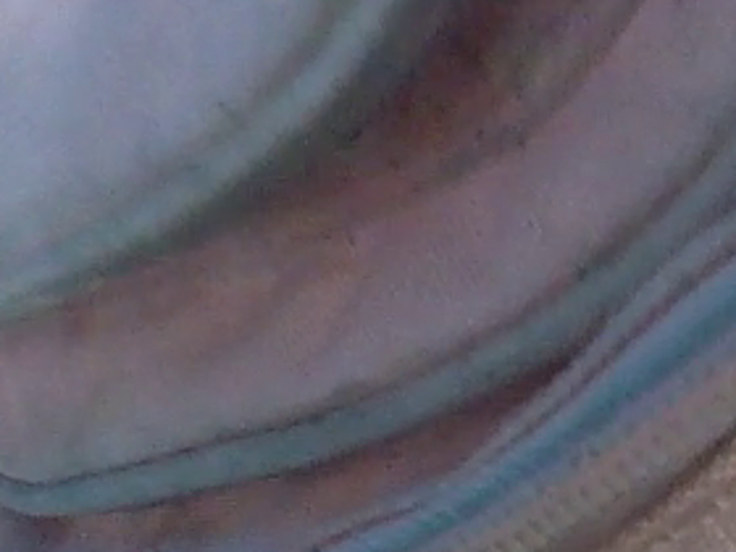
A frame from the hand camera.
Query: How far away does the spot at pixel (348,456) sit from the point where this was shot?
Result: 4.4 in
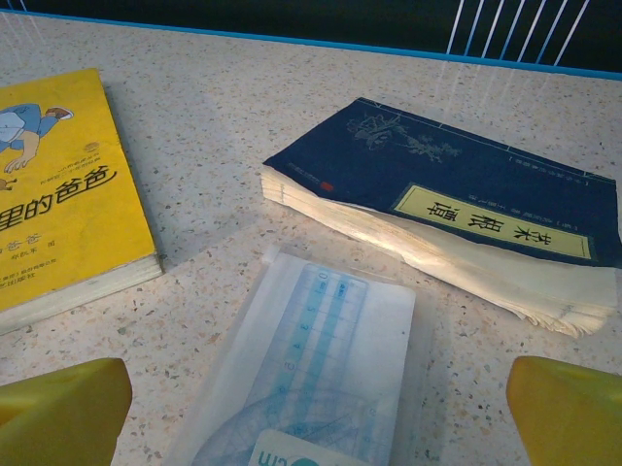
Query: How far away does the spot at pixel (285,20) sit from the point where this was shot?
Result: 16.5 in
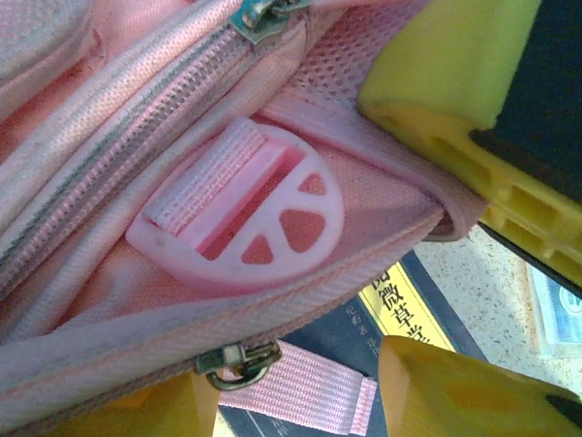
Query: How far away does the spot at pixel (304,332) sit from the point where this was shot?
Result: 7.3 in
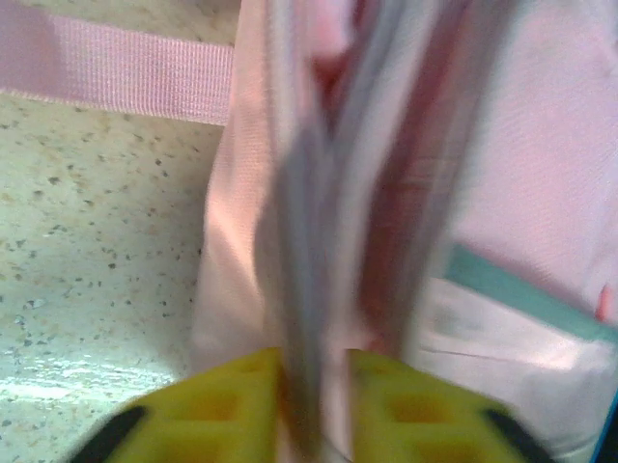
Query: How far away does the spot at pixel (141,78) sit from the point where this was shot?
Result: 5.3 in
